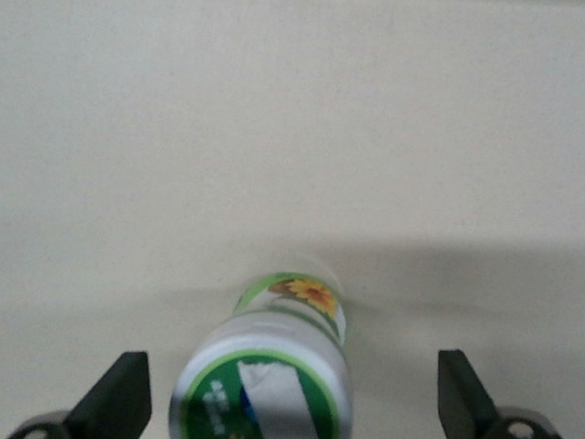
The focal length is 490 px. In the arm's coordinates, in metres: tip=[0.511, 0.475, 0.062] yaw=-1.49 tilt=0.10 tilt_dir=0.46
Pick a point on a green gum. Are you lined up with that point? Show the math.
Green gum: at (268, 409)
Spot straight below the gripper: (296, 354)
Gap right in the image ≈ -0.005 m
Gap up in the image ≈ -0.004 m
Image right, in the arm's axes = (cos(yaw), sin(yaw)) = (cos(-1.49), sin(-1.49)) = (0.081, -0.997)
Image up, in the arm's axes = (-sin(yaw), cos(yaw)) = (0.997, 0.081)
Move = gap right × image right + gap up × image up = -0.005 × (0.081, -0.997) + (-0.004) × (0.997, 0.081) = (-0.004, 0.005) m
Goal = tip + move = (0.511, 0.475) + (-0.004, 0.005) = (0.507, 0.480) m
Length of the move = √((-0.004)² + 0.005²) = 0.006 m
Lined up (within 0.02 m)? 0.006 < 0.02, so yes
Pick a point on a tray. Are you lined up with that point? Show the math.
Tray: at (524, 133)
Spot straight below the gripper: (296, 354)
Gap right in the image ≈ 0.095 m
Gap up in the image ≈ 0.073 m
Image right, in the arm's axes = (cos(yaw), sin(yaw)) = (cos(-1.49), sin(-1.49)) = (0.081, -0.997)
Image up, in the arm's axes = (-sin(yaw), cos(yaw)) = (0.997, 0.081)
Move = gap right × image right + gap up × image up = 0.095 × (0.081, -0.997) + 0.073 × (0.997, 0.081) = (0.080, -0.089) m
Goal = tip + move = (0.511, 0.475) + (0.080, -0.089) = (0.591, 0.386) m
Length of the move = √(0.080² + (-0.089)²) = 0.120 m
Lined up (within 0.02 m)? 0.120 ≥ 0.02, so no
